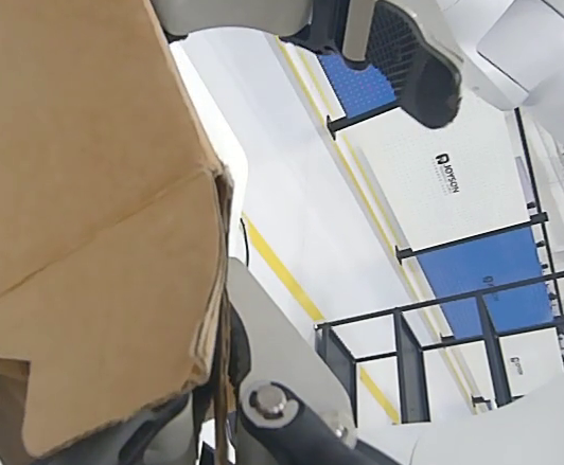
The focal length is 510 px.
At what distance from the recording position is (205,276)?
87mm

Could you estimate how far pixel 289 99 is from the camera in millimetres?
3065

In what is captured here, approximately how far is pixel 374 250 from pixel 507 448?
3338mm

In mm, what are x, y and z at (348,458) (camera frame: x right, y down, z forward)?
(10, 35, 78)

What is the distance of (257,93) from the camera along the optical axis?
2624mm

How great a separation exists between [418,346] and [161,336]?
7.659ft

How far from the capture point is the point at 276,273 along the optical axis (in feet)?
7.275

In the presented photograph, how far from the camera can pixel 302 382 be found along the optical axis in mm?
93

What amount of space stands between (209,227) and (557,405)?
1.568ft

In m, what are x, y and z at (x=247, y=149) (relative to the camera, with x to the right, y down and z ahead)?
(-0.157, -0.370, 2.314)

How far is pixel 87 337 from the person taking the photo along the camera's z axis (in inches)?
3.51

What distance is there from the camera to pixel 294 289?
2357 millimetres

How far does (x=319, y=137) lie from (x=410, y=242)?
51.84 inches

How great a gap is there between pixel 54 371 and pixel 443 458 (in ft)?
1.667

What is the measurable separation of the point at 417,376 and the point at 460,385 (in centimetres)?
244.1

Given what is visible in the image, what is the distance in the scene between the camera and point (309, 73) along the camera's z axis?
131.53 inches

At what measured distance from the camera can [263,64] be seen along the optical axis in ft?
9.290

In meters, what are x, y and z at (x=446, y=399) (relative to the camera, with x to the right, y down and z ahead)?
(1.256, 1.278, 3.939)
